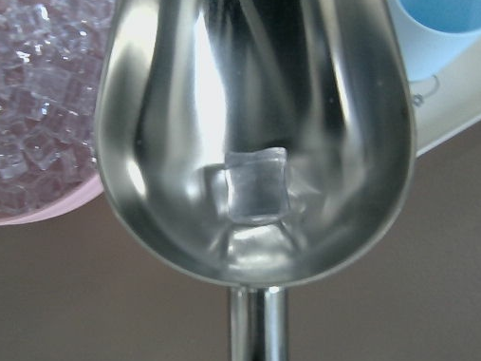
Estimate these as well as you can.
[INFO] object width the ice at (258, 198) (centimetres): 1.8
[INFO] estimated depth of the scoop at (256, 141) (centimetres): 14.8
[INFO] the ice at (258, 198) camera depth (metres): 0.138
